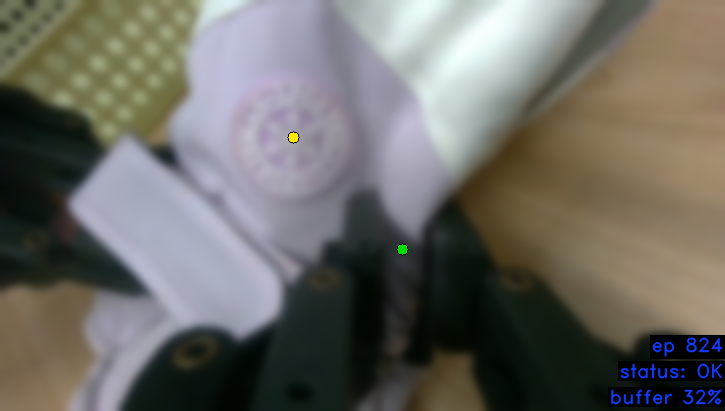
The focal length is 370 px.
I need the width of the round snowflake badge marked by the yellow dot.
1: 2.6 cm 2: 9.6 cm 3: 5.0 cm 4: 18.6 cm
1
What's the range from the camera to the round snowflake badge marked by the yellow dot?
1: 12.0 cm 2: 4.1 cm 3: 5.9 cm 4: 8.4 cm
4
